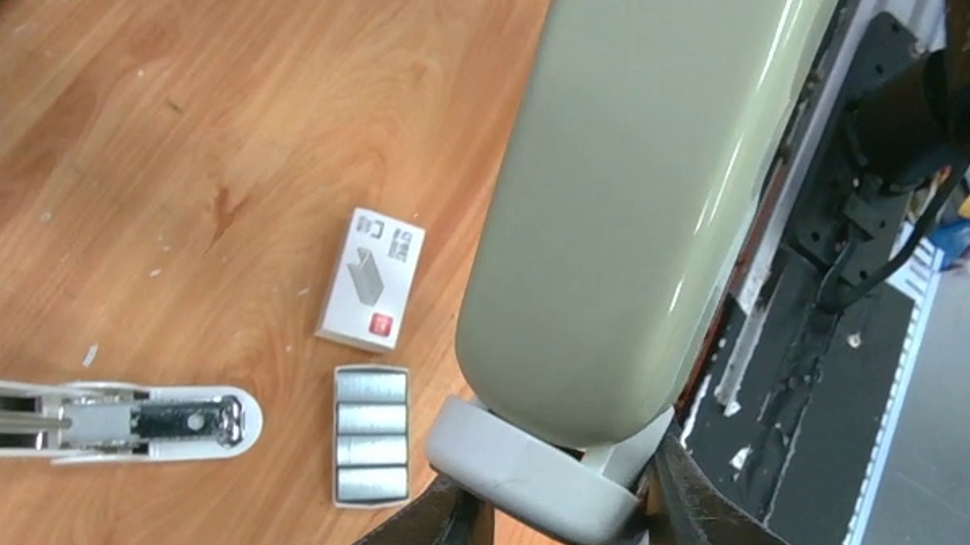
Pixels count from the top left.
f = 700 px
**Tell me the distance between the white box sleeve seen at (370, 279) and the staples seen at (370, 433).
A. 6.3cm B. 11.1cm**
A. 6.3cm

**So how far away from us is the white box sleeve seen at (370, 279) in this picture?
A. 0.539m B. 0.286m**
B. 0.286m

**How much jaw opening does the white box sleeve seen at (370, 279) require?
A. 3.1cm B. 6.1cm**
A. 3.1cm

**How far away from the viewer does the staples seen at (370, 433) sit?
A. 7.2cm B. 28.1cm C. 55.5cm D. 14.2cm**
B. 28.1cm

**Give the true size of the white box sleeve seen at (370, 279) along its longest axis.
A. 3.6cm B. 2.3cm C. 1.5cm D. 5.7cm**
D. 5.7cm

